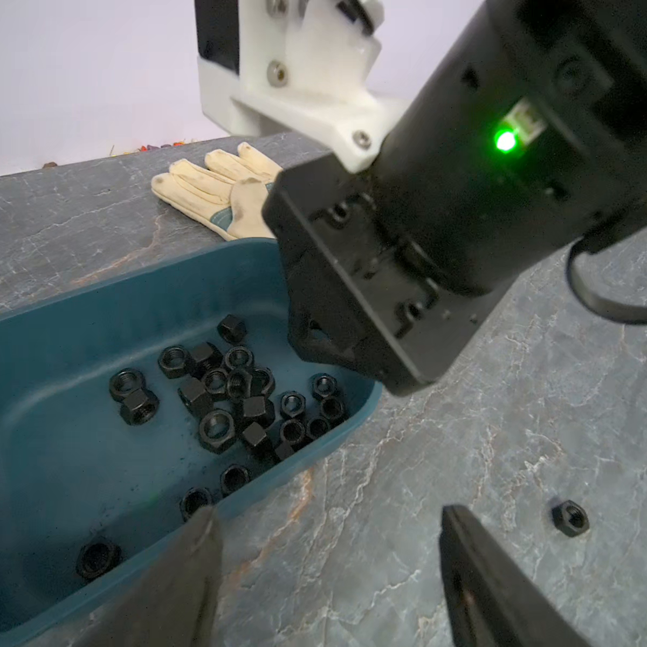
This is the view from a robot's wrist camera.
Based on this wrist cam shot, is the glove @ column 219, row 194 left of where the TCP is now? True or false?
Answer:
True
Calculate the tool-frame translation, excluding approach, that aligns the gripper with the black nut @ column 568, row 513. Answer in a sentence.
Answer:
To line the gripper up with the black nut @ column 568, row 513 in its own frame, it should move 16.3 cm to the right and 13.3 cm down.
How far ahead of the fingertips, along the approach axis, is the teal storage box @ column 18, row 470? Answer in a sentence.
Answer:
The gripper's remaining advance to be level with the teal storage box @ column 18, row 470 is 9.7 cm.
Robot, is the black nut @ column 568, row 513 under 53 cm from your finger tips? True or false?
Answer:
True
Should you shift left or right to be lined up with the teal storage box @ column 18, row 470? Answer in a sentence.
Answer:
Relative to the end effector, the teal storage box @ column 18, row 470 falls on the left.
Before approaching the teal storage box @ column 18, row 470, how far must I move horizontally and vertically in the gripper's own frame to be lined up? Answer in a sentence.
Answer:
The in-plane displacement from the gripper axis to the teal storage box @ column 18, row 470 amounts to 18.9 cm to the left and 9.0 cm down.
